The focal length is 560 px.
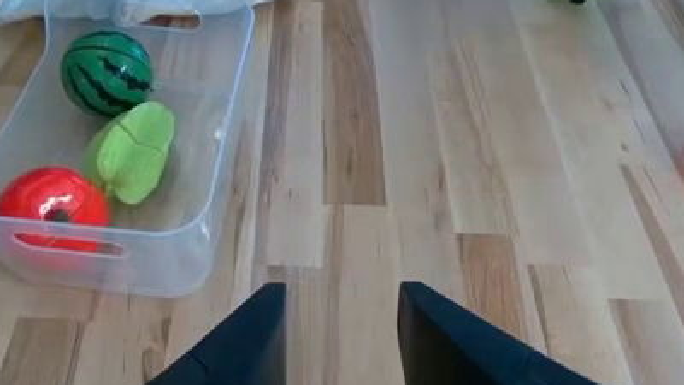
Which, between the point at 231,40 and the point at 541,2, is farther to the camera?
the point at 541,2

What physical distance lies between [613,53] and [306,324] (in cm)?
37.8

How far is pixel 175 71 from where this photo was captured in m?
0.436

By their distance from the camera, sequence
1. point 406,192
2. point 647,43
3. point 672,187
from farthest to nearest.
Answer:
point 647,43, point 672,187, point 406,192

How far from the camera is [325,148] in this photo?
1.328ft

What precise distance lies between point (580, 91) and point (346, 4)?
0.215m

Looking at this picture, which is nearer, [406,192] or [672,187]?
[406,192]

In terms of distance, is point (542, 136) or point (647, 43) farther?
point (647, 43)

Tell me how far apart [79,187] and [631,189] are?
0.373 metres

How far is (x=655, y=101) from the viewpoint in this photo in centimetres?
47.8

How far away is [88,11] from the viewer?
0.445 m

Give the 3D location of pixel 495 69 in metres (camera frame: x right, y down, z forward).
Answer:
(0.127, -0.103, 0.480)

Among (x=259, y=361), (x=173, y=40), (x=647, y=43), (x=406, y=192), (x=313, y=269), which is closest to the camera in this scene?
(x=259, y=361)

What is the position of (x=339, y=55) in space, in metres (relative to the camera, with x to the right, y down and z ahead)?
(-0.003, -0.114, 0.469)

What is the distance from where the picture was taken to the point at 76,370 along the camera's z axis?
285mm

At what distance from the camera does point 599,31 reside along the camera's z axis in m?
0.530

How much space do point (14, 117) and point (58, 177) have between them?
10.2 centimetres

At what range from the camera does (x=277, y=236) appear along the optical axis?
35.4 cm

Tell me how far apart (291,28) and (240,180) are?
0.173 metres

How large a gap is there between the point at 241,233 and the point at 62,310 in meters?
0.115

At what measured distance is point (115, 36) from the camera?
0.366 metres

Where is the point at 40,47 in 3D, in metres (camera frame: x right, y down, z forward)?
(-0.246, -0.119, 0.436)

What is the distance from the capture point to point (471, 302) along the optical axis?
343 millimetres
